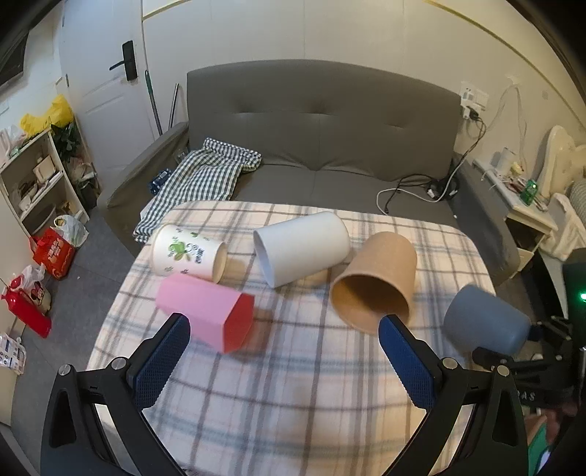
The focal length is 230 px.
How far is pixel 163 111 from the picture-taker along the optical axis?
0.871 meters

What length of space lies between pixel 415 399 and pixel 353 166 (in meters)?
0.882

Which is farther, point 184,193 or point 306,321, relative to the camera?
point 184,193

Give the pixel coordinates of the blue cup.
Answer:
(487, 322)

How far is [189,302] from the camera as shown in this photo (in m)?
0.195

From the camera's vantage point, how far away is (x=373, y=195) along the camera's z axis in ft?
2.424

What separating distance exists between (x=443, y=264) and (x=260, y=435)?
33.8 centimetres

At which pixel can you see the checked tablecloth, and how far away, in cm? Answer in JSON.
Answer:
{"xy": [293, 385], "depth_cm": 19.4}

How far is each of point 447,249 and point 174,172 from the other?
83.0 centimetres

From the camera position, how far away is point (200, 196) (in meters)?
0.693

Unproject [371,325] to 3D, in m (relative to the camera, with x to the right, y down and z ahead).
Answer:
(0.098, 0.084, 0.230)

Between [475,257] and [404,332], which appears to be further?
[475,257]

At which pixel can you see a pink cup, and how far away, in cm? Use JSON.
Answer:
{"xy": [205, 317], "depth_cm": 18.4}

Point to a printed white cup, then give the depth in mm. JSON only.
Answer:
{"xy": [189, 255], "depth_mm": 237}

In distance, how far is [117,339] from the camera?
21.2 centimetres

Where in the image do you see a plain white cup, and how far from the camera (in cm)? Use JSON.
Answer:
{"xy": [302, 253], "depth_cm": 23.7}

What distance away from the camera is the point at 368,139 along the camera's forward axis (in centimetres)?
73.7

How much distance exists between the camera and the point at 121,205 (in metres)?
0.613

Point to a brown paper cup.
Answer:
[375,282]

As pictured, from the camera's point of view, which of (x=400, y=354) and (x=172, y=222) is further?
(x=172, y=222)

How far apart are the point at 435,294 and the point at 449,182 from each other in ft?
2.391

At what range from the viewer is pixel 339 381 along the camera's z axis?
19.4 cm

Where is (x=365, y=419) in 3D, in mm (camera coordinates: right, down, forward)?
(79, 164, 164)
